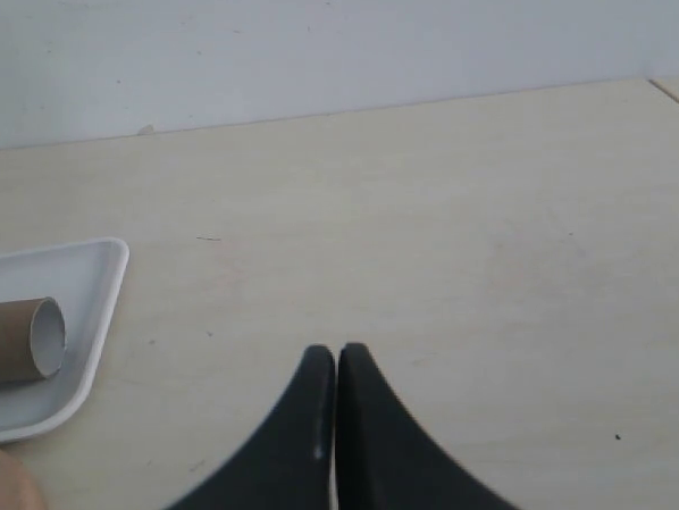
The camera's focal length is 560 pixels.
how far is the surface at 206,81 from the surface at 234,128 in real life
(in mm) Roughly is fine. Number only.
61

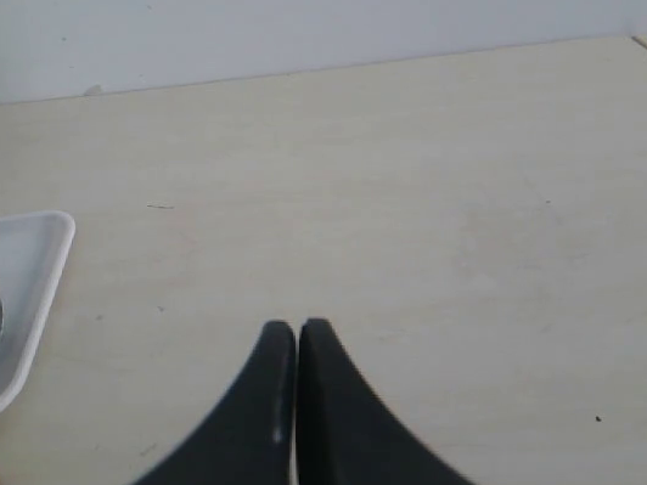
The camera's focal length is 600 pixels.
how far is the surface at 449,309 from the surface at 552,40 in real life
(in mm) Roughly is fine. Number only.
429

